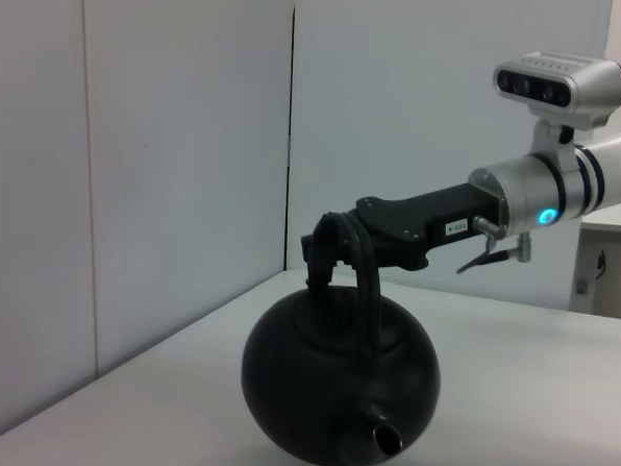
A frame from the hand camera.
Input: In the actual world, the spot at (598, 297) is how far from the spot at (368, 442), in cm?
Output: 169.5 cm
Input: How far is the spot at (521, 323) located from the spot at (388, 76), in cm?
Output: 36.1 cm
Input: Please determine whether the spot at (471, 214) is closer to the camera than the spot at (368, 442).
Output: no
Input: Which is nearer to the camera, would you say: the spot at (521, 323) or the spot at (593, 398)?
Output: the spot at (593, 398)
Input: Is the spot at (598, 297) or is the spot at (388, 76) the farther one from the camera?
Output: the spot at (598, 297)
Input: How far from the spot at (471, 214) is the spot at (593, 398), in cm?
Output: 26.3 cm
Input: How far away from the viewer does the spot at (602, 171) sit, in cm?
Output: 45.4 cm
